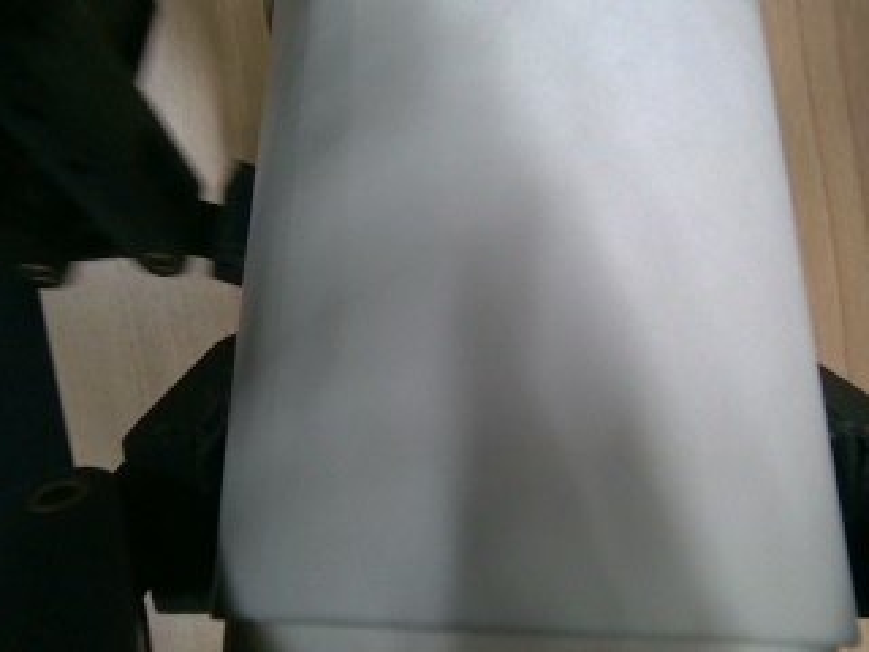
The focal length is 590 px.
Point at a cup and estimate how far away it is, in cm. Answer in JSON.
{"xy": [522, 313], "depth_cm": 5.7}
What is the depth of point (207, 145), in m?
0.16
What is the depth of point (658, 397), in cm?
5.6
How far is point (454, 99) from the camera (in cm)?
6.2
